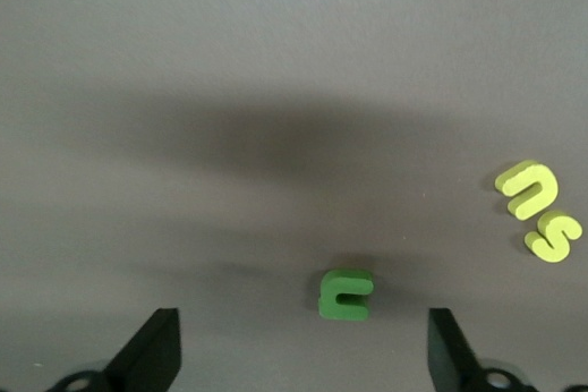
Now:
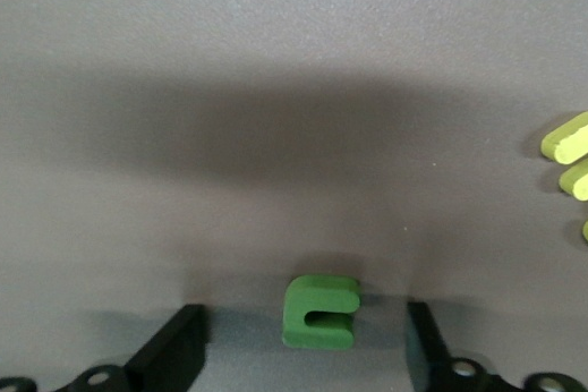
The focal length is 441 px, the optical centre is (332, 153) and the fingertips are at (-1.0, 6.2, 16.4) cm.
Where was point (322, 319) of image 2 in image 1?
[348, 299]
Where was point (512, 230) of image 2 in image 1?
[476, 239]
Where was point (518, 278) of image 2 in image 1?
[481, 273]
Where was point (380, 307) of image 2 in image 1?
[386, 290]
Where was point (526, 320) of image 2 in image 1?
[487, 303]
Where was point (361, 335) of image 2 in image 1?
[374, 311]
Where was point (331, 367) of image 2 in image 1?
[351, 332]
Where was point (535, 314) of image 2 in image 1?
[493, 299]
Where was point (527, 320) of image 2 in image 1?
[488, 303]
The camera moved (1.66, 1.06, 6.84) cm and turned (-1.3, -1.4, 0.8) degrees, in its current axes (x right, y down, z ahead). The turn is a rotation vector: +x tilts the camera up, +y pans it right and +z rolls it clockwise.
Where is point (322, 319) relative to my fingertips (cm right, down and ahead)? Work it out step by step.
In image 1: (348, 299)
Lens distortion: small
Corrected for the turn = (348, 299) rotated by (1.3, 1.4, -0.8) degrees = (361, 288)
Parallax in x = 361 - 322 = 39 px
Pixels from centre = 361 - 332 = 29 px
Depth = (focal length * move right - pixels from centre * move ahead) / parallax = (441 * 1.66 - 29 * 6.84) / 39 = (732.06 - 198.36) / 39 = 533.7 / 39 = 13.7 cm
Right of the camera = (x - centre x) * depth / focal length = (322 - 332) * 13.7 / 441 = -0.3 cm
Down from the camera = (y - centre y) * depth / focal length = (319 - 153) * 13.7 / 441 = 5.2 cm
From the fingertips = (right, down, depth) - fingertips = (-0.3, 5.2, 13.7) - (-1.0, 6.2, 16.4) = (0.7, -1.0, -2.7) cm
Between the fingers? maybe
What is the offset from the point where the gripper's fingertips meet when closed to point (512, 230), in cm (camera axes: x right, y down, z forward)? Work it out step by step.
In image 1: (476, 239)
Lens distortion: small
Corrected for the turn = (476, 239) rotated by (1.3, 1.4, -0.8) degrees = (489, 227)
Parallax in x = 489 - 512 = -23 px
Pixels from centre = 489 - 332 = 157 px
Depth = (focal length * move right - pixels from centre * move ahead) / parallax = (441 * 1.66 - 157 * 6.84) / (-23) = (732.06 - 1073.88) / (-23) = -341.82 / (-23) = 14.9 cm
Right of the camera = (x - centre x) * depth / focal length = (512 - 332) * 14.9 / 441 = 6.1 cm
Down from the camera = (y - centre y) * depth / focal length = (230 - 153) * 14.9 / 441 = 2.6 cm
From the fingertips = (right, down, depth) - fingertips = (6.1, 2.6, 14.9) - (-1.0, 6.2, 16.4) = (7.1, -3.6, -1.5) cm
Between the fingers? no
